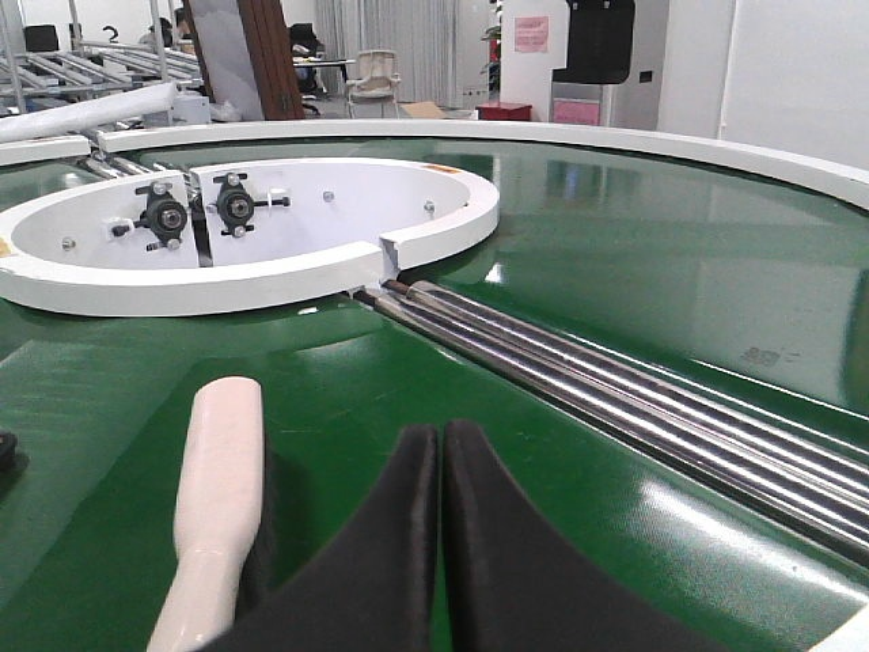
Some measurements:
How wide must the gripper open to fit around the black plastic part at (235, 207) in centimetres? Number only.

5.8

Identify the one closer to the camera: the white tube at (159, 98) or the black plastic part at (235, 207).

black plastic part

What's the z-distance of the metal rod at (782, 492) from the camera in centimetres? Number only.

38.1

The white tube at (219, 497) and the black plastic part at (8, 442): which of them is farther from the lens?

black plastic part

